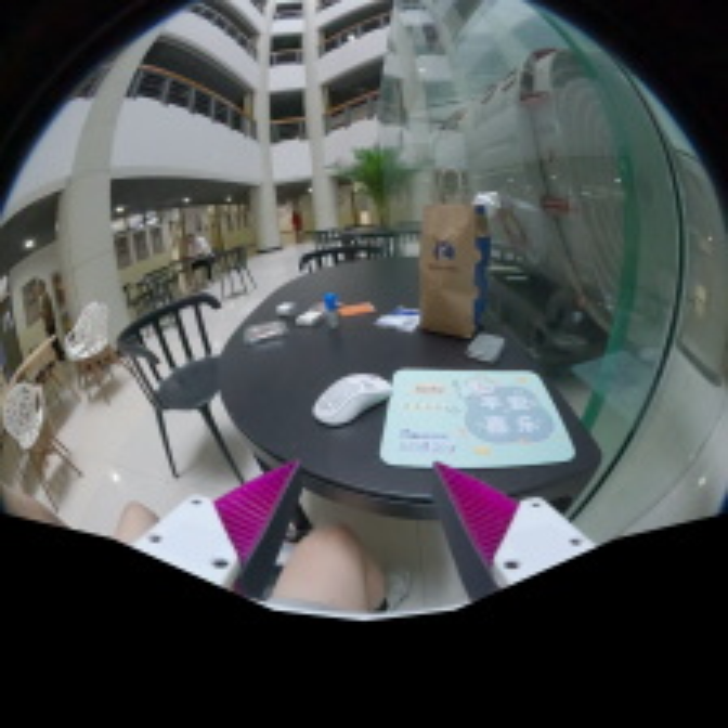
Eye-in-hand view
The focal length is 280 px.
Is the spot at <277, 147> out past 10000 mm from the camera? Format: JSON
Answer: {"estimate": false}
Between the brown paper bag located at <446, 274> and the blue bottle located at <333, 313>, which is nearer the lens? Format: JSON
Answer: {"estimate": "brown paper bag"}
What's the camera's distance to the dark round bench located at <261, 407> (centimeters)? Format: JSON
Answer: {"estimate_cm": 44.7}
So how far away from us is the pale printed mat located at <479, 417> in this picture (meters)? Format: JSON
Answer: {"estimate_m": 0.379}
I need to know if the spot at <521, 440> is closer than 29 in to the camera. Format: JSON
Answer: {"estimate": true}
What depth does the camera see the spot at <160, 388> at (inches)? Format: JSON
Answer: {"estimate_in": 43.6}
